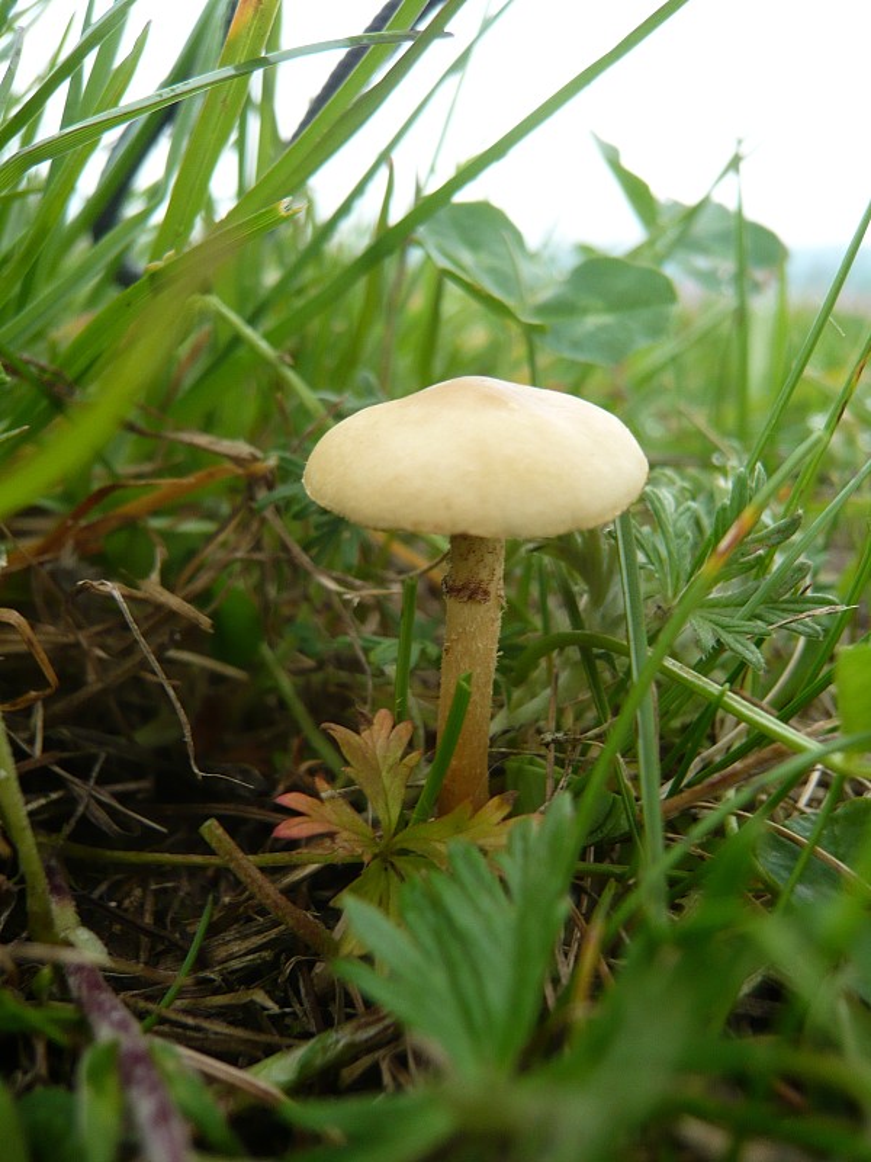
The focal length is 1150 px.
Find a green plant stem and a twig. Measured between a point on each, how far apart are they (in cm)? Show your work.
Green plant stem: at (643, 710), depth ≈ 11.5 cm
Twig: at (269, 892), depth ≈ 12.7 cm
Difference in the image plane ≈ 4.4 cm
Depth difference = 12.7 − 11.5 = 1.2 cm
Straight-line distance = √(difference in the image plane² + depth difference²) = √(4.4² + 1.2²) = 4.6 cm
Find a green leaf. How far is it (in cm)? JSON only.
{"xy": [473, 944], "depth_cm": 9.6}
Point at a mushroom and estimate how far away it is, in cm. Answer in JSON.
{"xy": [476, 503], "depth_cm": 11.4}
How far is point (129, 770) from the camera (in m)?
0.168
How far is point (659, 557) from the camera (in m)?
0.141
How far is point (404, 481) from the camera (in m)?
0.116
